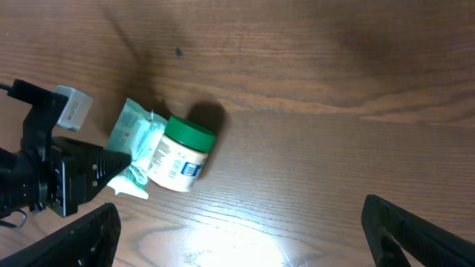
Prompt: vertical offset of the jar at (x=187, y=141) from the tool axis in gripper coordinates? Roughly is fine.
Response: 6 centimetres down.

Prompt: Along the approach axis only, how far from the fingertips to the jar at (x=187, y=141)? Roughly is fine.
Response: 19 centimetres.

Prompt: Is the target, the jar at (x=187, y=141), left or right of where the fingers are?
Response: Left.

